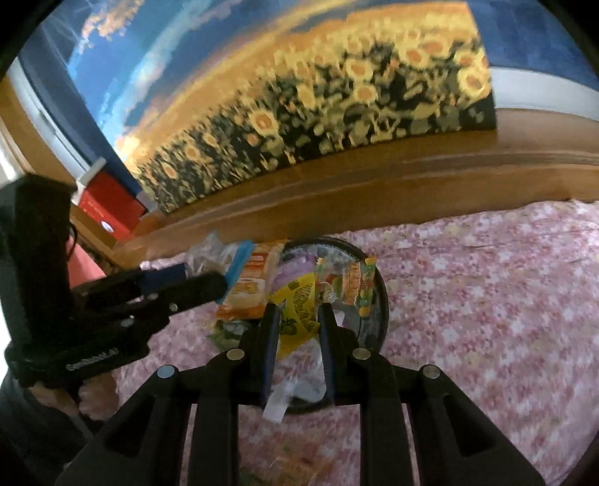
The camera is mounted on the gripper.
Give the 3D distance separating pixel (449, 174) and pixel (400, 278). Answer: About 9.7cm.
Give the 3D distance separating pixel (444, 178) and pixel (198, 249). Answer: About 19.6cm.
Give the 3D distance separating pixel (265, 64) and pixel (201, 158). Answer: About 14.6cm.
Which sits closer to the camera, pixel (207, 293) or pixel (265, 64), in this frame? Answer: Pixel (207, 293).
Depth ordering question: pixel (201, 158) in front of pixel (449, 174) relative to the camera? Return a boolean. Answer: False
